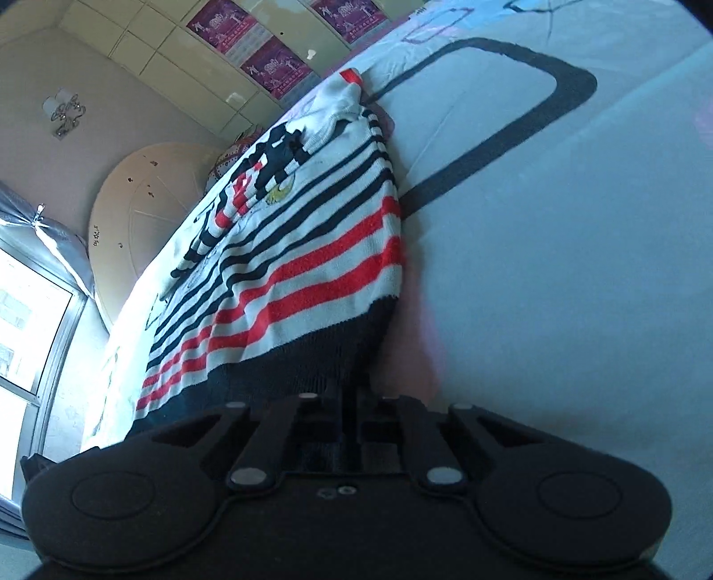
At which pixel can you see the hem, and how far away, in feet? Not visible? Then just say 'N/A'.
311,362, 0.6 ft

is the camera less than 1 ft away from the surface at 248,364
Yes

